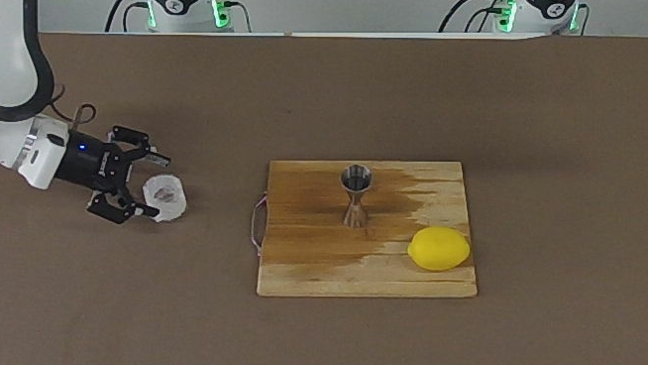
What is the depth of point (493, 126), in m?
1.11
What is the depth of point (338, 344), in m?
0.87
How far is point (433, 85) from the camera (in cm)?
117.3
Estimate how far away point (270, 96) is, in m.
1.15
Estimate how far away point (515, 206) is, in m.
1.01
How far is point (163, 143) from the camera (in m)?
1.08
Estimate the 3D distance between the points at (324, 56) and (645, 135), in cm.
62.0
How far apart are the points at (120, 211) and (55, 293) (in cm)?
15.9
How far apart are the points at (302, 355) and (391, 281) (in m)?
0.17
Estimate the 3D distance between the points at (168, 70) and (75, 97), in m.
0.18
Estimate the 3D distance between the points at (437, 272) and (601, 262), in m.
0.27
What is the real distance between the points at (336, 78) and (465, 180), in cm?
32.5
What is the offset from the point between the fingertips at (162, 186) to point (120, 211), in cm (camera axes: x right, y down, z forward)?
-3.9, 3.2, -7.8
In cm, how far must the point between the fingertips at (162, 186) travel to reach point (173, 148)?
11.4
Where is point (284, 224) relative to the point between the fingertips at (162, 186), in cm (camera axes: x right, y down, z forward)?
19.7, 5.9, -1.0
